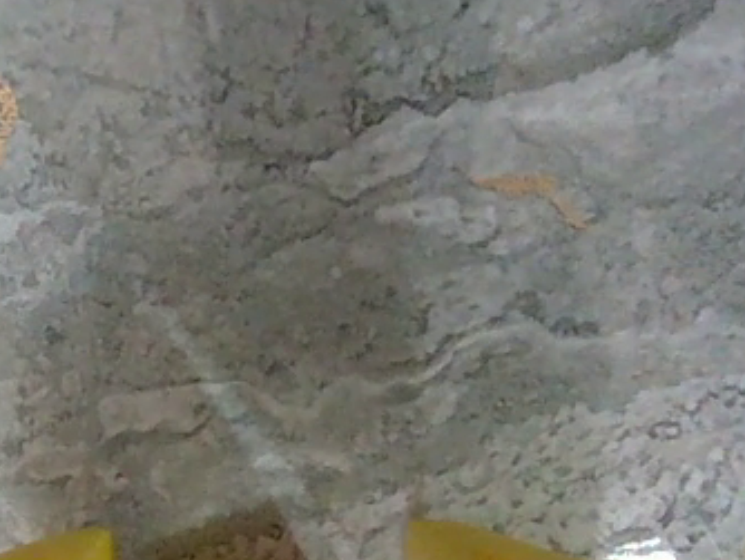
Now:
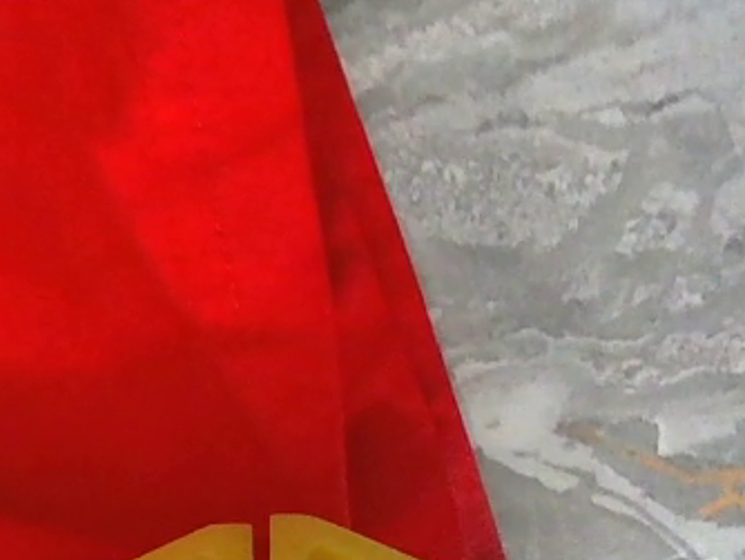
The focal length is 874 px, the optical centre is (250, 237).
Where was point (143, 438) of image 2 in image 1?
out of view
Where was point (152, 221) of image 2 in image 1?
out of view
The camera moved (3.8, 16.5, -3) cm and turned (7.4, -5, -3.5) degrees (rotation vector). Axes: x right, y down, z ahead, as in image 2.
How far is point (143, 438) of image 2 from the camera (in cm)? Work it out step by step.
Match in image 1: out of view, so can't triangulate
Estimated depth: about 12.8 cm
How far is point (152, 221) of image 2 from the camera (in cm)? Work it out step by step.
Match in image 1: out of view, so can't triangulate
Estimated depth: about 12.4 cm
